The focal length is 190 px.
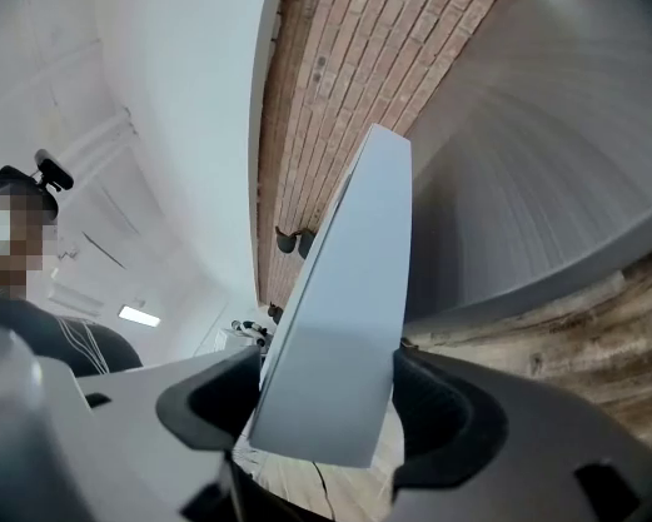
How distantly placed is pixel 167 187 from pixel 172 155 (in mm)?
662

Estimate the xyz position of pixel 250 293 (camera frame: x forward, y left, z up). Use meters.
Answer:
(3.556, 1.481, -0.647)

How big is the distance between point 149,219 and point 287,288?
2.375 m

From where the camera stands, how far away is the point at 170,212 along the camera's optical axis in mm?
2149

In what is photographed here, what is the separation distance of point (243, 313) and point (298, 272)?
2888mm

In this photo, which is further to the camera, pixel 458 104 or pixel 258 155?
pixel 258 155

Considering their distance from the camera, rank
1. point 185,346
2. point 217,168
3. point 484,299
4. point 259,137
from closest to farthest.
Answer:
point 484,299
point 259,137
point 217,168
point 185,346

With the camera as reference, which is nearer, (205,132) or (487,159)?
(487,159)

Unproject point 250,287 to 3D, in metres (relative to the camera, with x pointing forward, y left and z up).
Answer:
(3.200, 1.330, -0.470)

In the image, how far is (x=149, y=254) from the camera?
2.480 metres

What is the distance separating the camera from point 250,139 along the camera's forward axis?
869 millimetres

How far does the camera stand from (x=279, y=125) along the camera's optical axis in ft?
2.857

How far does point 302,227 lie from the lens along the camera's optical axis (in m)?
1.509

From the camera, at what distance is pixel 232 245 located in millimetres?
2064

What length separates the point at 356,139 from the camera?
79.5cm

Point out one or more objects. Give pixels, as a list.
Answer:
- folder [344, 312]
- table [568, 163]
- brick wall [357, 64]

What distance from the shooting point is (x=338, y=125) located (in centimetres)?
77.1

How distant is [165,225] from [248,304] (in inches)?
101.80
